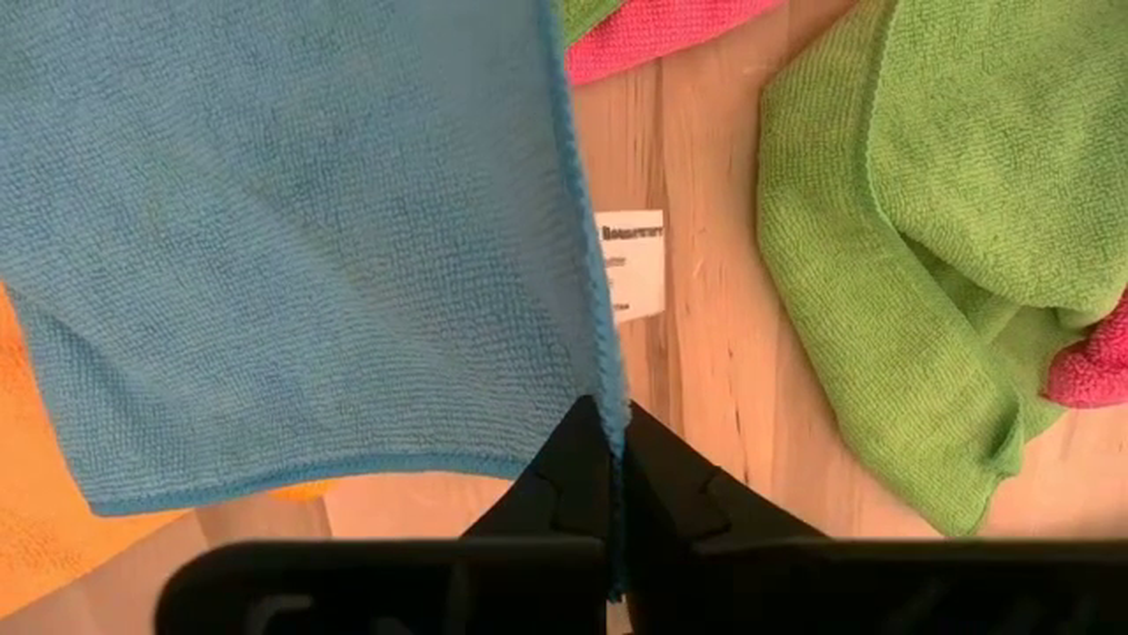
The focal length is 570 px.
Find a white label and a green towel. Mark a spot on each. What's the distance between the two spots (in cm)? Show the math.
White label: pixel (631, 230), depth: about 20.7 cm
Green towel: pixel (945, 141), depth: about 19.7 cm
Gap in the image plane: about 11.2 cm
Depth gap = 20.7 - 19.7 = 1.0 cm
Distance = sqrt(gap in the image plane^2 + depth gap^2) = sqrt(11.2^2 + 1.0^2) = 11.2 cm
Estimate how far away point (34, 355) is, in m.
0.170
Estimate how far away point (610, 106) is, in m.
0.193
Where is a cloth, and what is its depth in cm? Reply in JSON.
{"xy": [656, 27], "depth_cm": 17.7}
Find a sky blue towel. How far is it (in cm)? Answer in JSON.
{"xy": [304, 279], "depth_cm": 16.9}
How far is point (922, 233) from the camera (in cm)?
19.4
